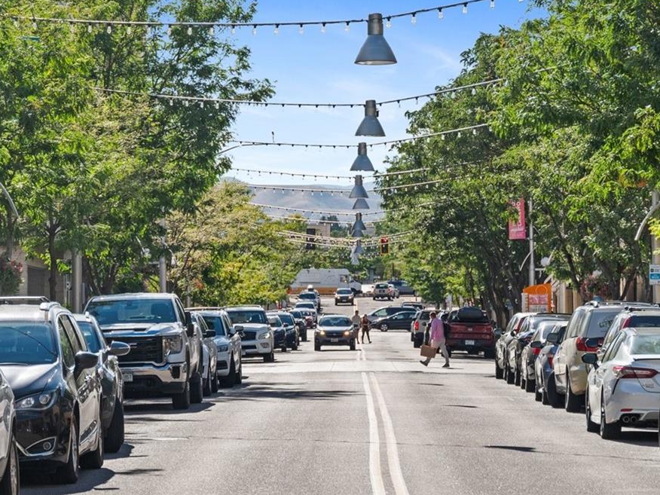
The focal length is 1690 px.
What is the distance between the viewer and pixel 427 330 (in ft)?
216

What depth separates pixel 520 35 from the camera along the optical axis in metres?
43.2

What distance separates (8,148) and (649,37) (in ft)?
41.6

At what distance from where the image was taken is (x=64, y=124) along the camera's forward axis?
37.9 m

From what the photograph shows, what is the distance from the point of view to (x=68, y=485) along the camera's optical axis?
1648cm

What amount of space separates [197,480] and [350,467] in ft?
6.47

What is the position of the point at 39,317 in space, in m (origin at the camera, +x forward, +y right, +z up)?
(17.78, -3.04, -0.73)

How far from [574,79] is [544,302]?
40.5 meters

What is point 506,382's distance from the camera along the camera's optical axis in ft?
137

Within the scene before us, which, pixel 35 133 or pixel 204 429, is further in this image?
pixel 35 133

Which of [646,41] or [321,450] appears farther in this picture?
[646,41]

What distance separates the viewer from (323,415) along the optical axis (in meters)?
27.4

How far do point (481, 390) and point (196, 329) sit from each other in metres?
8.31

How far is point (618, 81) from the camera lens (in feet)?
112

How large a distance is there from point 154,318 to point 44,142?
6.90m

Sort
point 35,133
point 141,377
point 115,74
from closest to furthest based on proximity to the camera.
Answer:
point 141,377
point 35,133
point 115,74

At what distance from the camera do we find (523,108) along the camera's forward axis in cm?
3620

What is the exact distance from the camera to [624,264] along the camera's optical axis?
55.6m

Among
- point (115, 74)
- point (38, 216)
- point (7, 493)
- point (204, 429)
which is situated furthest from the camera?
point (115, 74)

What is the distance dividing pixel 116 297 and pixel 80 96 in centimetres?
846

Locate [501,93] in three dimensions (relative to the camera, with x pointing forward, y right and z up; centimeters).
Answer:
(3822, 388, 350)

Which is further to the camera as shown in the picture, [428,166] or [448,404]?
[428,166]

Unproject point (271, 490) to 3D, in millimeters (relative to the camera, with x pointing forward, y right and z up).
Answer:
(15534, -537, -2240)
